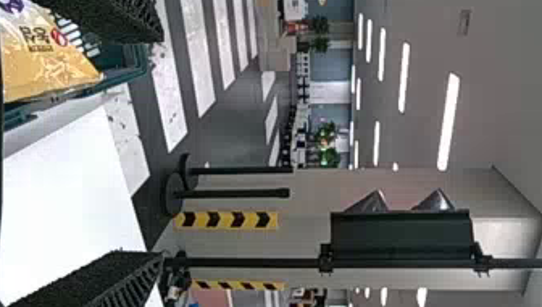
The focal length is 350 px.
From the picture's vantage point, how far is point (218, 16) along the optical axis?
390.5 cm

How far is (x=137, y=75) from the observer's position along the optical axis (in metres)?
0.415

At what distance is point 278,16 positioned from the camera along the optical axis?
8579 millimetres

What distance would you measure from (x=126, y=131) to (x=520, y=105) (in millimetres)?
2857

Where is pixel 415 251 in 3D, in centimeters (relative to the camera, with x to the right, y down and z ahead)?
(73.7, 49.9, 174.2)

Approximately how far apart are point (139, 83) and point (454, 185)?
251.8 centimetres

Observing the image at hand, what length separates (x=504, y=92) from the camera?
2.830 metres

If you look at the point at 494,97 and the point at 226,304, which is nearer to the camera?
the point at 494,97

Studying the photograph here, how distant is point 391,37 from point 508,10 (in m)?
4.730

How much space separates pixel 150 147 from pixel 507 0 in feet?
10.036

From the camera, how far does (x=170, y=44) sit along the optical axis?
2660 millimetres

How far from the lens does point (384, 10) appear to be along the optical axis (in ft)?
26.052

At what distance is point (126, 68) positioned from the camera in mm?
403

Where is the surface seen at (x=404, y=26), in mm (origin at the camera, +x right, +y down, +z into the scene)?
(2455, -2339, 6235)

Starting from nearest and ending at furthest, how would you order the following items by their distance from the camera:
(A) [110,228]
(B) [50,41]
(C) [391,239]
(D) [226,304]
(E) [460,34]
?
(B) [50,41] → (A) [110,228] → (C) [391,239] → (E) [460,34] → (D) [226,304]

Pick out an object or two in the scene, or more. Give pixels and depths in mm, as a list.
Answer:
- yellow bag [45, 55]: 279 mm

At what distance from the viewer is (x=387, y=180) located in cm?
301.6

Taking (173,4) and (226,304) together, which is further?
(226,304)
